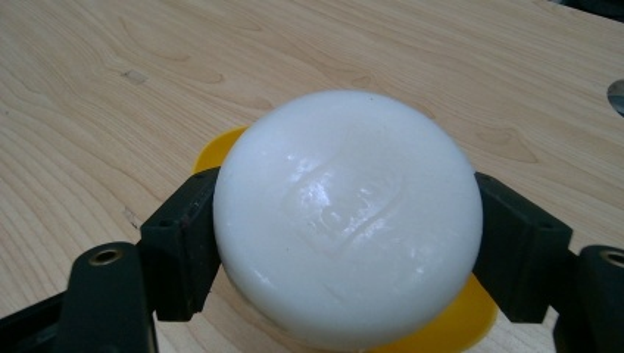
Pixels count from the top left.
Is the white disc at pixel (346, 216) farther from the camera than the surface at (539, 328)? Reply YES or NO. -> NO
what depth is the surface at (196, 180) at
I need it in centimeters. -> roughly 8.8 cm
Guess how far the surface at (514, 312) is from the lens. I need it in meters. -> roughly 0.073 m
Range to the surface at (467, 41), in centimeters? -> roughly 25.5 cm
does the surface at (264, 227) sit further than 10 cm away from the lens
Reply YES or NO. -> NO
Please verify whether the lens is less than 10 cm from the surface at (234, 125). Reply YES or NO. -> NO
